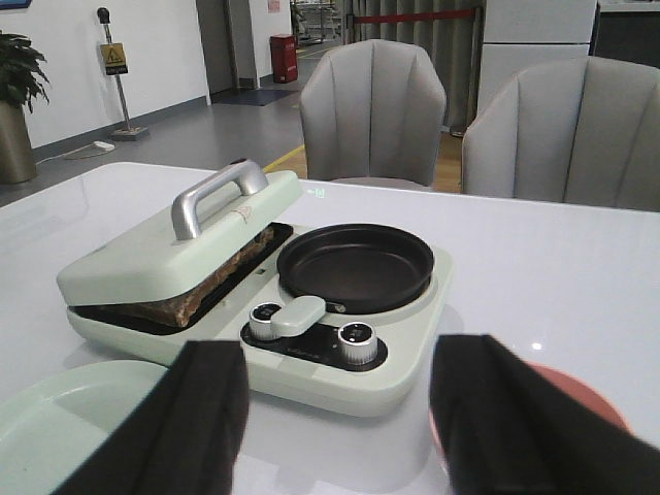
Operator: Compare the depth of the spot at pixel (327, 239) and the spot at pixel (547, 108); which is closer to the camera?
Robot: spot at pixel (327, 239)
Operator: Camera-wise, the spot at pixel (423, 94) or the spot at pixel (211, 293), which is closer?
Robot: spot at pixel (211, 293)
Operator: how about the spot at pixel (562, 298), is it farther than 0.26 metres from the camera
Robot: Yes
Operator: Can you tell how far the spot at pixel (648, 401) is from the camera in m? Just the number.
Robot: 0.444
